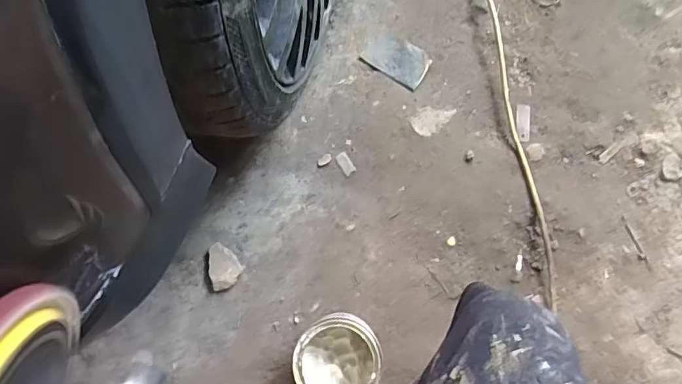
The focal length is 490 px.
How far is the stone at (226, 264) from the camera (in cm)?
74.1
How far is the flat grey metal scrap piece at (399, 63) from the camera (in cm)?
82.9
